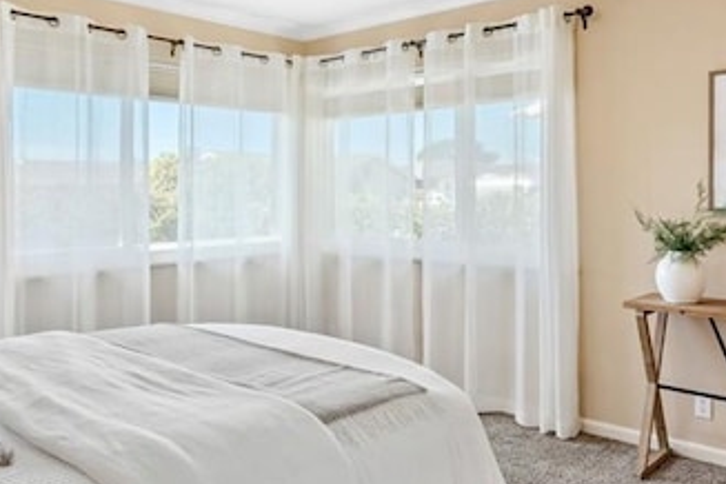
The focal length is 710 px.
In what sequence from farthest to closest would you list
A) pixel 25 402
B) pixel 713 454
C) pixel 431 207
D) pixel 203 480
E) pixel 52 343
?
pixel 431 207 > pixel 713 454 > pixel 52 343 > pixel 25 402 > pixel 203 480

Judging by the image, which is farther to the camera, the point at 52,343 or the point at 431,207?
the point at 431,207

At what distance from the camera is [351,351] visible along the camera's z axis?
7.64 ft

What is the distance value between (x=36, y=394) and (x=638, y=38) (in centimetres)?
316

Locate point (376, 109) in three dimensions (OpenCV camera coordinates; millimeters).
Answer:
(94, -870, 4647)

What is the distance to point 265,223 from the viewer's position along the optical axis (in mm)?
4884

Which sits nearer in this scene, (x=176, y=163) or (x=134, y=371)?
(x=134, y=371)

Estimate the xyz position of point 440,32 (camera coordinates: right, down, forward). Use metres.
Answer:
(0.48, -1.28, 4.30)

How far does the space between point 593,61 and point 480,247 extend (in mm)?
1204

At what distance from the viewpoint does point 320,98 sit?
16.3 ft

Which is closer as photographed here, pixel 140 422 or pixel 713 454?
pixel 140 422

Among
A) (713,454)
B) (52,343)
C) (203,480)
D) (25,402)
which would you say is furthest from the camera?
(713,454)

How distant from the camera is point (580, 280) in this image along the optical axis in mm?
3814

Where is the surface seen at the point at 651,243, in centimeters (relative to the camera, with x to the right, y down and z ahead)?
(147, 1, 354)

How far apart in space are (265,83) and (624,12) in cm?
236

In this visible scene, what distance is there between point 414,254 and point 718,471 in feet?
6.80

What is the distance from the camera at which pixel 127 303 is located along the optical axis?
13.6ft

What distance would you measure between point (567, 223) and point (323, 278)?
6.33ft

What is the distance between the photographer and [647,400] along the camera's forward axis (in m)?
3.23

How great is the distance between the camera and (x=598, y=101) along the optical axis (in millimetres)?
3708

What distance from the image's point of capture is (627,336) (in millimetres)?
3654

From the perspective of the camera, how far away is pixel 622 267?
365cm

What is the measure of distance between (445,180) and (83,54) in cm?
216
